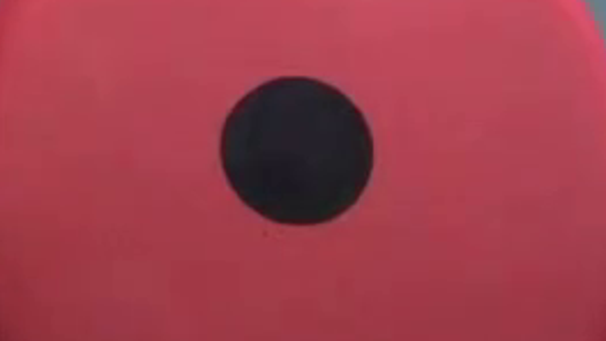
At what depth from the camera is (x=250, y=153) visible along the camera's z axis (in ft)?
0.273

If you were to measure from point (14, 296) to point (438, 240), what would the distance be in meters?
0.047

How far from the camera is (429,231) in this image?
8.7 centimetres

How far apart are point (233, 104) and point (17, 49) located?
0.082 feet

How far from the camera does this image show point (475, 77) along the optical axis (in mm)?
90

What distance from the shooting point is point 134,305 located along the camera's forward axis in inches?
3.15

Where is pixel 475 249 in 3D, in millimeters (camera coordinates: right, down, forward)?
(19, 9, 88)

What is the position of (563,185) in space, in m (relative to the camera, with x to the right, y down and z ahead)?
(0.030, 0.001, 0.090)

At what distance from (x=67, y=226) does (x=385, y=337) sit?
3.7cm

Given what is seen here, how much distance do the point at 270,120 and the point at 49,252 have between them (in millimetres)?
28

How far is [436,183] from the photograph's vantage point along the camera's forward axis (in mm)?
88

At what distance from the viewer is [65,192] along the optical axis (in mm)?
79

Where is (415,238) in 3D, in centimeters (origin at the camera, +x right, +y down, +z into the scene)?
(1.2, 0.7, 8.7)

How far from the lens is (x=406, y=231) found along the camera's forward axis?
8.7 cm

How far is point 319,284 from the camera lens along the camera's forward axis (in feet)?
0.275

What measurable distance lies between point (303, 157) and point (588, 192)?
3.3cm

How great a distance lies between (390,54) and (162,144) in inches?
1.12

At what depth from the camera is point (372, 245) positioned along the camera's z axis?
0.086 meters
